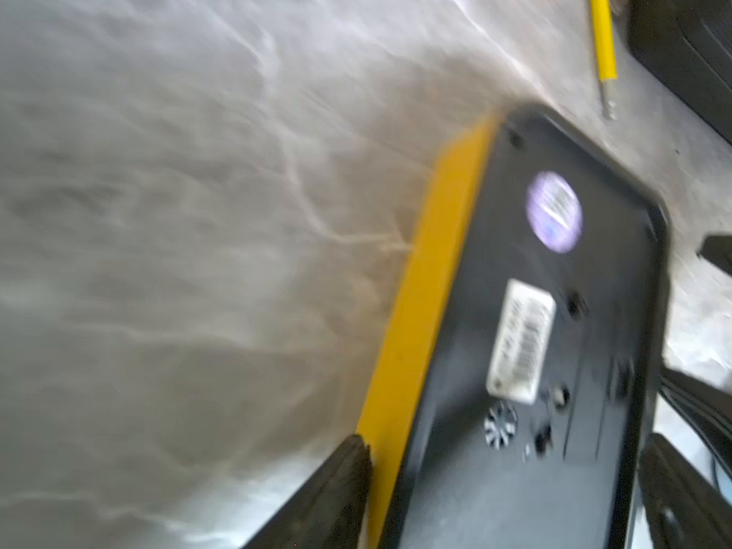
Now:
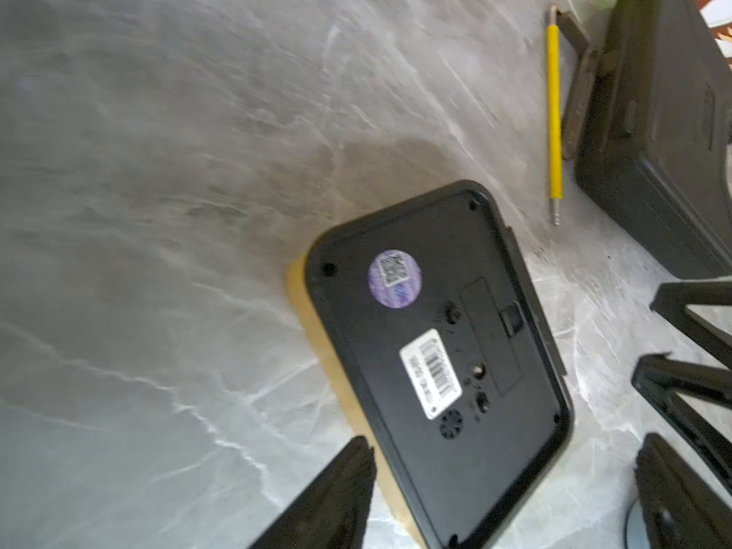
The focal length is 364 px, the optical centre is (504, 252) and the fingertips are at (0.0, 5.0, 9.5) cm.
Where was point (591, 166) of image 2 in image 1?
[655, 20]
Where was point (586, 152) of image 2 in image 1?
out of view
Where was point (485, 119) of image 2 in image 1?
out of view
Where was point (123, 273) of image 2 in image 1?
out of view
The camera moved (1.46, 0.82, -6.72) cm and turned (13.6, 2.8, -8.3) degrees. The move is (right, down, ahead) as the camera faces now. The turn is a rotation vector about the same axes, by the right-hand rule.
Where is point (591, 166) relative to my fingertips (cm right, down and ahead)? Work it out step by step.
Same point in image 1: (655, 20)
Lens distortion: small
With the camera's turn undone = (655, 20) rotated by (-13.6, -2.8, 8.3) degrees = (643, 149)
Disparity in x = 643 − 591 = 52 px
Pixels from centre = 643 − 504 = 139 px
Depth = (focal length × move right − pixels from centre × move ahead) ÷ disparity = (364 × 1.46 − 139 × (-6.72)) ÷ 52 = (531.44 − (-934.08)) ÷ 52 = 1465.52 ÷ 52 = 28.2 cm
Right of the camera ≈ 6.7 cm
Down from the camera ≈ -6.3 cm
From the fingertips = (right, down, depth) − fingertips = (6.7, -6.3, 28.2) − (0.0, 5.0, 9.5) = (6.7, -11.3, 18.7) cm
Would the fingertips close on that exact spot? no
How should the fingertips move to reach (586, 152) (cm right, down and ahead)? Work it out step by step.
Same point in image 1: out of view, so can't triangulate
Depth by eye ≈ 29.7 cm
Right of the camera ≈ 6.7 cm
Down from the camera ≈ -7.7 cm
From the fingertips = (right, down, depth) − fingertips = (6.7, -7.7, 29.7) − (0.0, 5.0, 9.5) = (6.7, -12.7, 20.2) cm
Would the fingertips close on that exact spot? no
